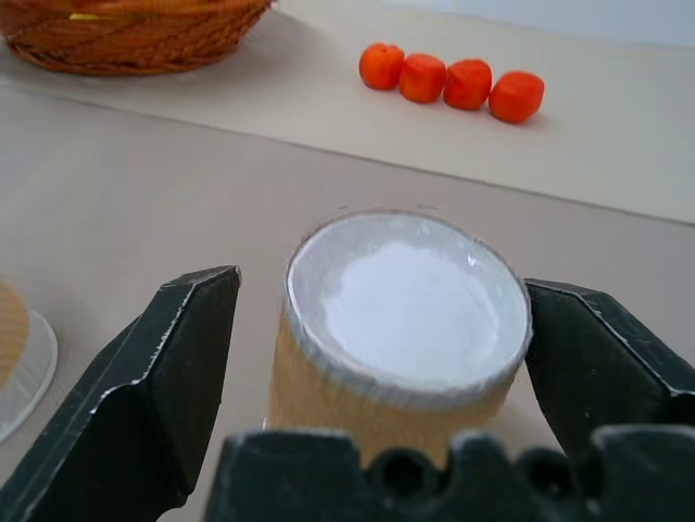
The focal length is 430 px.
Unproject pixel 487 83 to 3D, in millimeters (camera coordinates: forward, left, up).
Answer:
(342, -117, 141)

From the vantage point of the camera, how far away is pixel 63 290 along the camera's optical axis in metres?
0.180

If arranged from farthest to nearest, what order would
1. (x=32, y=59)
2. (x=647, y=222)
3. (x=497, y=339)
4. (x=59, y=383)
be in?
(x=32, y=59)
(x=647, y=222)
(x=59, y=383)
(x=497, y=339)

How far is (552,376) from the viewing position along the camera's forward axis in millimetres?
84

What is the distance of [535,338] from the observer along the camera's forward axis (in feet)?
0.298

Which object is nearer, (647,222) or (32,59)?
(647,222)

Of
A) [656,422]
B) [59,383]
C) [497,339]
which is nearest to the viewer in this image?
[656,422]

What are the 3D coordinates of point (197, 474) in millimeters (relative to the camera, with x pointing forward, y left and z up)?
(69, 23, -35)

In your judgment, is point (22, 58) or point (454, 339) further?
point (22, 58)

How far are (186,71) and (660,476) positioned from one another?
0.391 m

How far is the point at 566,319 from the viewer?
8.0cm

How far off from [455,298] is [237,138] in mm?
237

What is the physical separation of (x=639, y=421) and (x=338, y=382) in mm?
45

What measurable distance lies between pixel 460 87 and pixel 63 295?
30.4 cm

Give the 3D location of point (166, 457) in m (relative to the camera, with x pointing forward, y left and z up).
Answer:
(0.063, 0.026, -0.029)

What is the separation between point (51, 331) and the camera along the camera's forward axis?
16.5cm

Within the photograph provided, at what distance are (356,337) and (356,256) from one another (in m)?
0.026

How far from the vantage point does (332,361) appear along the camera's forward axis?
0.230ft

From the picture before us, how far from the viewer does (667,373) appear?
0.060 m

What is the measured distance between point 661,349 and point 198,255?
0.591 ft

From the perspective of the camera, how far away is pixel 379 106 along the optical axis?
1.145 feet

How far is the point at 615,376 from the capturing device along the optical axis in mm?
66

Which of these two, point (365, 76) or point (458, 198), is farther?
point (365, 76)
